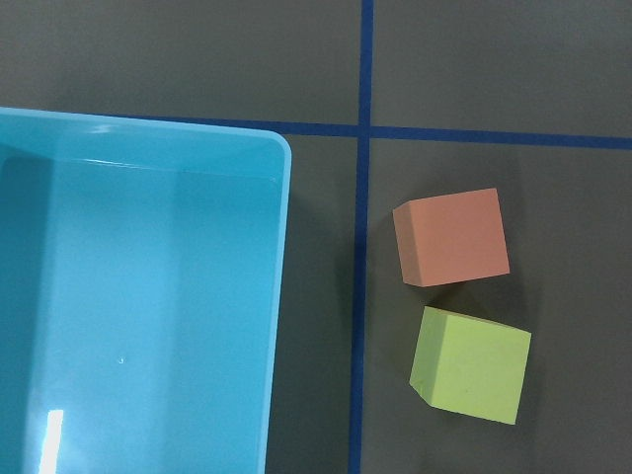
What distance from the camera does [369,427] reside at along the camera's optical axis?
36.8 centimetres

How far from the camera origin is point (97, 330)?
0.361 metres

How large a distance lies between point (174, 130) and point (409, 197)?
19.4 centimetres

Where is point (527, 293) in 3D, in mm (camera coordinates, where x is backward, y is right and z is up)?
(-377, 174, -45)

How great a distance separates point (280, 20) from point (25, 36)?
8.19 inches

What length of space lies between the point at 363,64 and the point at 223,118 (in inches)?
4.89

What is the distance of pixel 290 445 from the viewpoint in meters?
0.366

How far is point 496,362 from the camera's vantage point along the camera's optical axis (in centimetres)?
31.6

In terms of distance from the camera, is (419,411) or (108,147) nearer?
(108,147)

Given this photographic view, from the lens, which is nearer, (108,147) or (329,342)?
(108,147)

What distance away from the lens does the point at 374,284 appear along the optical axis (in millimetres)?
373

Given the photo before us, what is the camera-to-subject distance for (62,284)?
0.361 metres

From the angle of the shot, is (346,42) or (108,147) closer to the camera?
(108,147)

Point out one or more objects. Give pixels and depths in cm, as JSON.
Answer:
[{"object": "orange cube", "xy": [452, 238], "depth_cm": 31.9}, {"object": "yellow cube", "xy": [472, 364], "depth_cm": 31.5}]

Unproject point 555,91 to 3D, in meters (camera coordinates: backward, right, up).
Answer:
(-0.386, 0.202, 0.125)

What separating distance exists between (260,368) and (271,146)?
0.179m

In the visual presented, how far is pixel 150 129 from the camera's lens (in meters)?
0.277

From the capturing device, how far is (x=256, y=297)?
0.367 m
